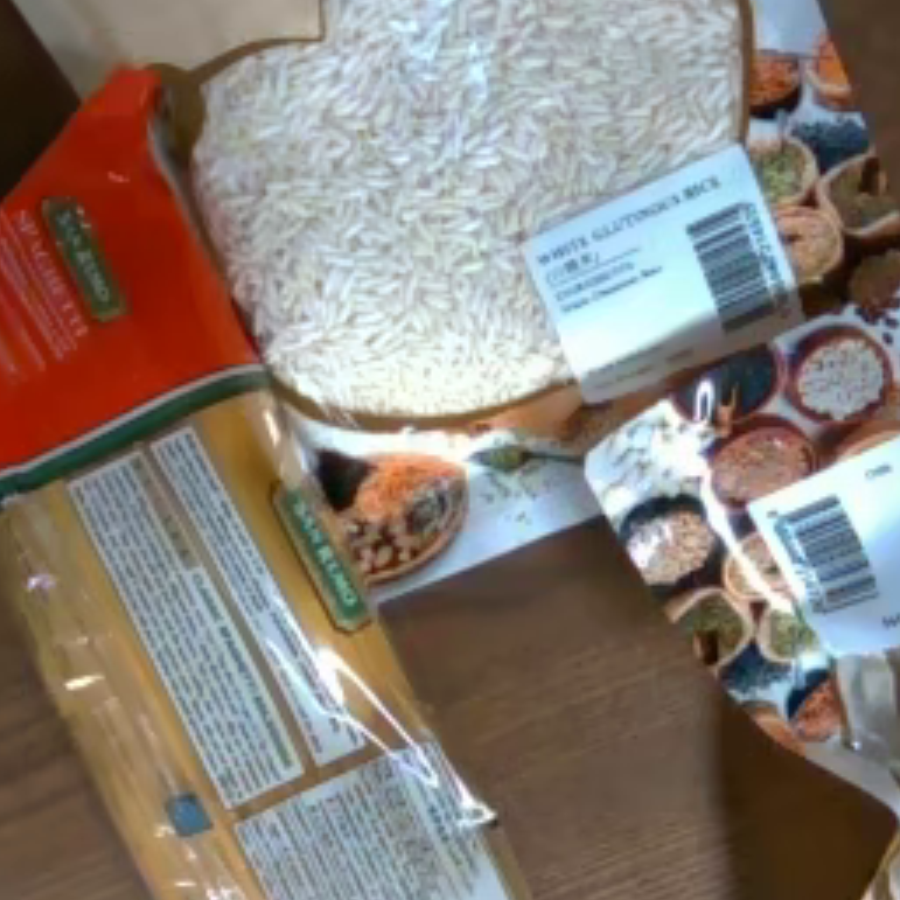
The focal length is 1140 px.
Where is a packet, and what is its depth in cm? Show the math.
Location: (309, 835)
Endpoints: (100, 784), (389, 652)
Span in pixels = √((389 − 100)² + (784 − 652)²) = 318 px
Physical span ≈ 7.0 cm
Distance = focal length × physical span ÷ span in pixels = 1140 × 7.0 ÷ 318 = 25.1 cm
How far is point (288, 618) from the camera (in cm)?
22.8
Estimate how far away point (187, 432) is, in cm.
22.0
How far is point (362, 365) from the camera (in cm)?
24.1
